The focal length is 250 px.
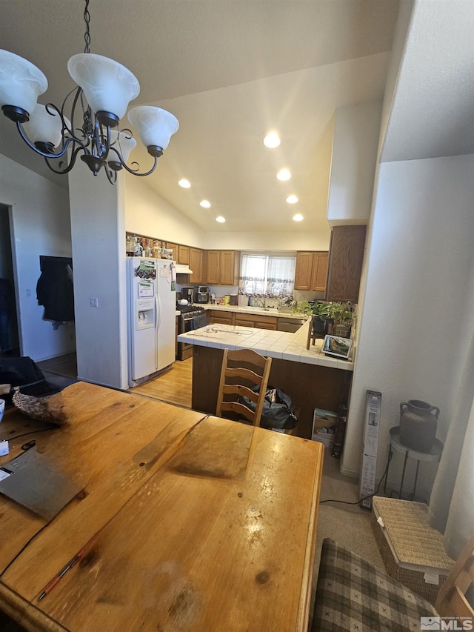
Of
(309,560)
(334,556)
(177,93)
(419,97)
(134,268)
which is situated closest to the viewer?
(309,560)

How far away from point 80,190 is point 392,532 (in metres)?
4.32

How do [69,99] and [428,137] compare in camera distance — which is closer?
[428,137]

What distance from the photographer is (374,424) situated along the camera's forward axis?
1.80 metres

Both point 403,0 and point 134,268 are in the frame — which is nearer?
point 403,0

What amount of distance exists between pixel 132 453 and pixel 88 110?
5.48 ft

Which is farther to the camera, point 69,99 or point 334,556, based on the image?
point 69,99

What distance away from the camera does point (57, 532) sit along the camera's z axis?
0.75m

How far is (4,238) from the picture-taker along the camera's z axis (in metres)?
4.18

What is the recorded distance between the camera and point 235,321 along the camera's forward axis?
5.32 m

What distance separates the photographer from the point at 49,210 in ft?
13.6

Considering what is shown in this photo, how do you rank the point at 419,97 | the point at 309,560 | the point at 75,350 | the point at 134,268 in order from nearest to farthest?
1. the point at 309,560
2. the point at 419,97
3. the point at 134,268
4. the point at 75,350

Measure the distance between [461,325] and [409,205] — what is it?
0.84m

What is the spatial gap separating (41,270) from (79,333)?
4.89 feet

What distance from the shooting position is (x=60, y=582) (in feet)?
2.07

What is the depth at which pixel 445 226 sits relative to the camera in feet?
5.31

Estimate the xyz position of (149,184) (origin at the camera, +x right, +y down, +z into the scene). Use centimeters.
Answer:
(-138, -207, 399)

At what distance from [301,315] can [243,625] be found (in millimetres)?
4493

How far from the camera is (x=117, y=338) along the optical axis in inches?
127

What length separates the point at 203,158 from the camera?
10.5 ft

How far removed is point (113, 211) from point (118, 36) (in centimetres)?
154

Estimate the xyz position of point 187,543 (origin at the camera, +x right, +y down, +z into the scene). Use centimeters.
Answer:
(-14, 66, 73)

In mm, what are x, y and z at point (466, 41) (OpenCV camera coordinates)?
(922, -1102, 1022)
